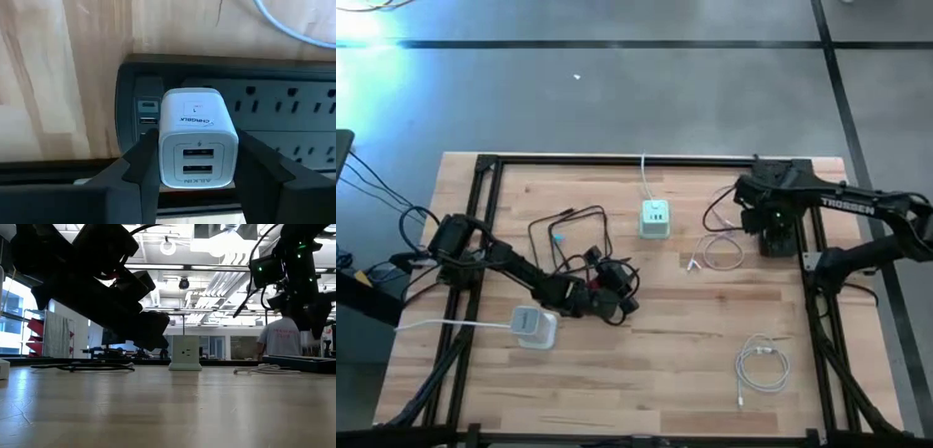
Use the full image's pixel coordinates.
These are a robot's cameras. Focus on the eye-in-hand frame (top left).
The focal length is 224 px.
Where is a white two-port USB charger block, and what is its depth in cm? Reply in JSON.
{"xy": [195, 138], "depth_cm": 8.4}
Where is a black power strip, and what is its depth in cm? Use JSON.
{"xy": [313, 113], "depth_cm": 16.7}
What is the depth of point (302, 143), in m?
0.180
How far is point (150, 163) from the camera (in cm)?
7.0
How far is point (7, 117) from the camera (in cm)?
18.0
